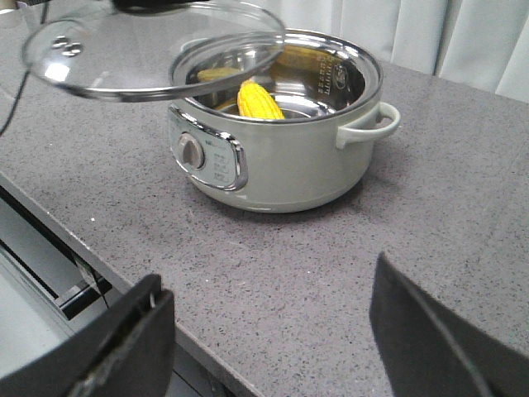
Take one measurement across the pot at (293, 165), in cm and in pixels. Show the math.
Physical size ≈ 24.1 cm
Edges: (196, 186), (381, 70)
Size in pixels = √((381 - 196)² + (186 - 70)²) = 218 px
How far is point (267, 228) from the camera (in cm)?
45.6
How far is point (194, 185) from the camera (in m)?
0.514
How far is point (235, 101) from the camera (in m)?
0.545
